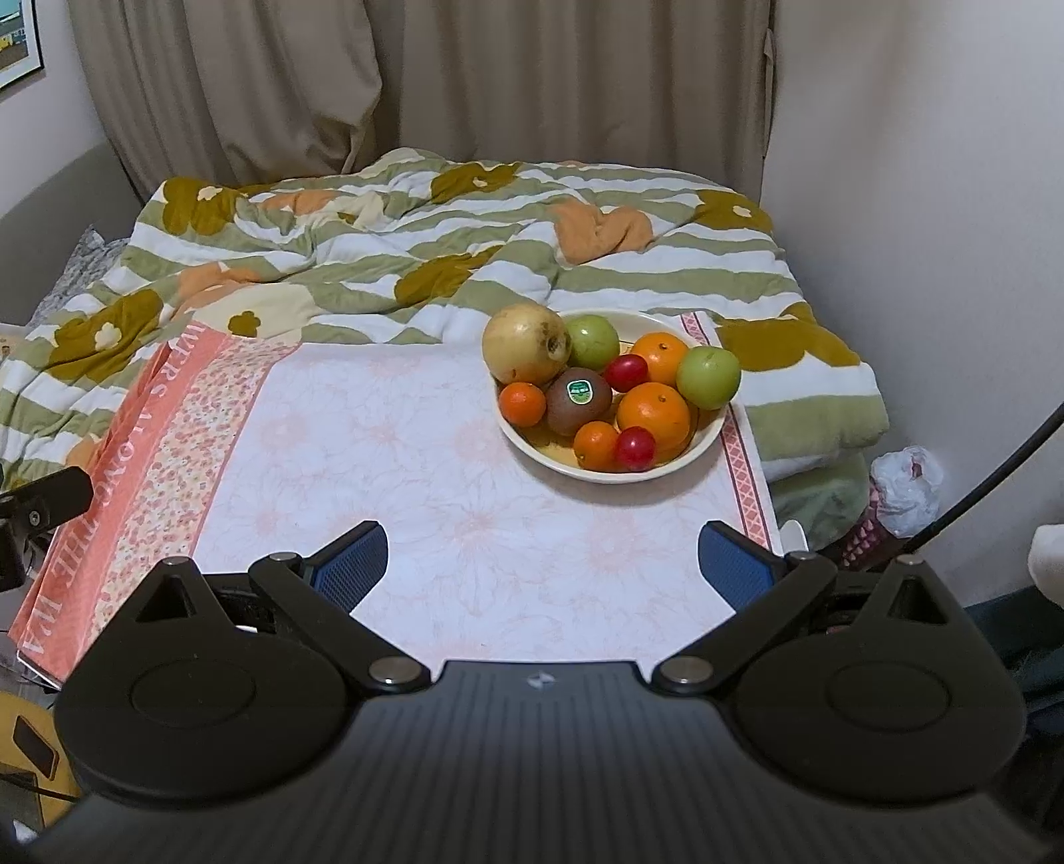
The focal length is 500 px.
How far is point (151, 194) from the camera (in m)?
1.23
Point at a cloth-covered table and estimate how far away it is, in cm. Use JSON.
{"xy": [411, 479], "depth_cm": 38.9}
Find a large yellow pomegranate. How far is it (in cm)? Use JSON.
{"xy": [526, 341], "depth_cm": 37.6}
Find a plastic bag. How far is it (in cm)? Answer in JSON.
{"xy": [908, 488], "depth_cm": 64.5}
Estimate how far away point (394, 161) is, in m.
1.24
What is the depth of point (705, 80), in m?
1.16
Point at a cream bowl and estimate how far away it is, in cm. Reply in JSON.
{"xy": [707, 442], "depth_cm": 36.1}
